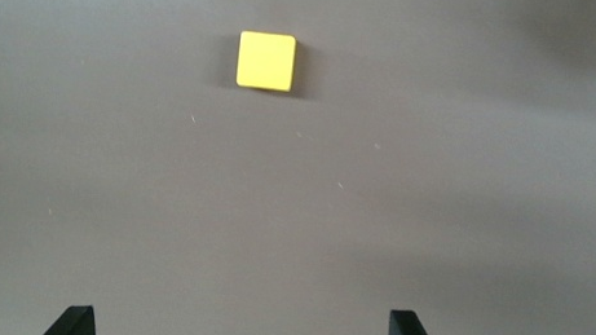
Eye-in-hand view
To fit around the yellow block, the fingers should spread 0.050 meters.
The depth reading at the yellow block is 0.464 meters.
